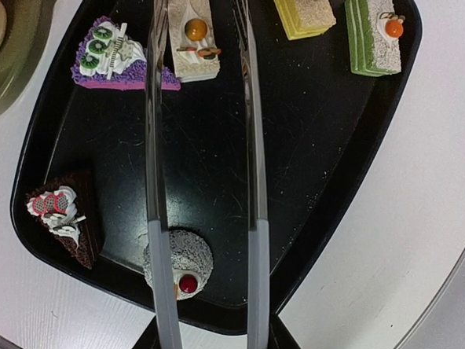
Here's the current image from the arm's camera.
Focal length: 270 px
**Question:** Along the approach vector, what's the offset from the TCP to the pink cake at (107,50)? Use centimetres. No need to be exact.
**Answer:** about 10 centimetres

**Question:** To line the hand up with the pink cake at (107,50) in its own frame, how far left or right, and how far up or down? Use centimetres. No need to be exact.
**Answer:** left: 6 centimetres, up: 10 centimetres

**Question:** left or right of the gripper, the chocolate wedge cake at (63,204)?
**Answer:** left

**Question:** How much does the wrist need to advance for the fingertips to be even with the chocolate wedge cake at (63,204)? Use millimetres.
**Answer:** about 80 millimetres

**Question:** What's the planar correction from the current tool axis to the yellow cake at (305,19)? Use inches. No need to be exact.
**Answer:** right: 2 inches, up: 5 inches

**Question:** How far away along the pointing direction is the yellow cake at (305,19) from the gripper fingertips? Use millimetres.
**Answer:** about 117 millimetres

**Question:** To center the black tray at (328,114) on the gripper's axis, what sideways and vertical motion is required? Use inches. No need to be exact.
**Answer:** right: 4 inches, up: 2 inches

